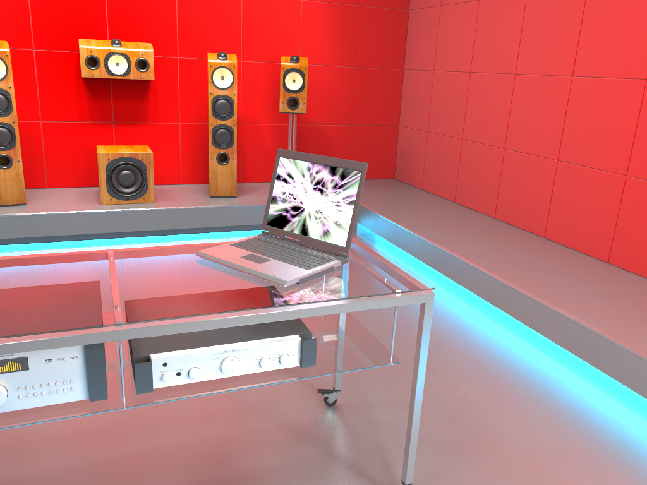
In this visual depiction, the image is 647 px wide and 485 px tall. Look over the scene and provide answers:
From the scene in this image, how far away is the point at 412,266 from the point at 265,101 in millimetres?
1973

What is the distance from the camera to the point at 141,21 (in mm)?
4167

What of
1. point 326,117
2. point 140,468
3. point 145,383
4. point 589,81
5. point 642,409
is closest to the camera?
point 145,383

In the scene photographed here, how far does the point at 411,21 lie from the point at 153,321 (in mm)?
4410

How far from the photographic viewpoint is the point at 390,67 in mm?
5020

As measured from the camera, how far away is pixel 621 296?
2.68 metres

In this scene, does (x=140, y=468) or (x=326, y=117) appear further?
(x=326, y=117)

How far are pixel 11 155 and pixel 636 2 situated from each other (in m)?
3.77

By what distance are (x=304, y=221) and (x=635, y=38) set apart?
231 centimetres

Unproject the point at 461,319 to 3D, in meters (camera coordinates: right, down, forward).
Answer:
(0.72, 0.41, 2.94)

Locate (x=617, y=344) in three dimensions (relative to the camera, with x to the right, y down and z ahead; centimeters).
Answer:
(115, 40, 220)

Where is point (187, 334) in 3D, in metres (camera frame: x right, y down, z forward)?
(-0.34, 0.23, 1.39)

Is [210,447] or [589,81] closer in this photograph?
[210,447]

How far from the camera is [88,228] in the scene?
12.1ft

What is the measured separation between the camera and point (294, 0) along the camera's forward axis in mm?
4537

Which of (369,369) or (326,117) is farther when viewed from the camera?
(326,117)

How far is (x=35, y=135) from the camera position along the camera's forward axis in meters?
4.13

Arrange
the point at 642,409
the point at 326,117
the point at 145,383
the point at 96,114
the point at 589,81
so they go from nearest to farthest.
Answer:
the point at 145,383, the point at 642,409, the point at 589,81, the point at 96,114, the point at 326,117

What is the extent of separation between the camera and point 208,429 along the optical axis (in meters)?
1.96

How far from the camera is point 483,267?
2.99 metres

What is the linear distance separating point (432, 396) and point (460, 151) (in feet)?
8.55

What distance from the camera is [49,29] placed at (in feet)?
13.0

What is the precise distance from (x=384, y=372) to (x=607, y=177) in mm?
1784
